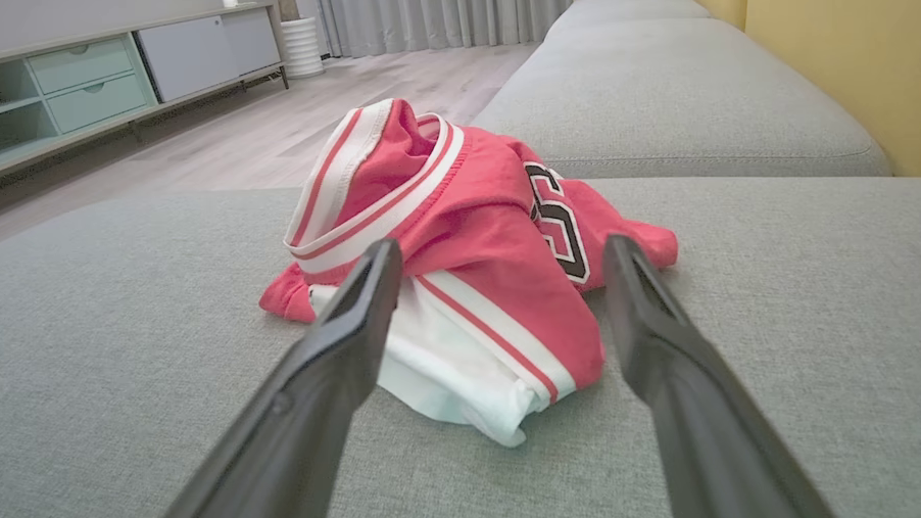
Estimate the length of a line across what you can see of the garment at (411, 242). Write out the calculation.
Physical size ≈ 16.3 cm
Endpoints: (308, 180), (603, 357)
Size in pixels = √((603 − 308)² + (357 − 180)²) = 344 px
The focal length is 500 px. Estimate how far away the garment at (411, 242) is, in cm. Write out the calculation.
Depth = focal length × physical size / size in pixels = 500 × 16.3 / 344 = 23.7 cm
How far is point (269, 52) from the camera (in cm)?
287.6
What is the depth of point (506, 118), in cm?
74.5
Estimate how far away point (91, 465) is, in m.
0.230
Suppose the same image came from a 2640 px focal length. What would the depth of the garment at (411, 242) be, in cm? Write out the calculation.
Depth = focal length × physical size / size in pixels = 2640 × 16.3 / 344 = 125.1 cm
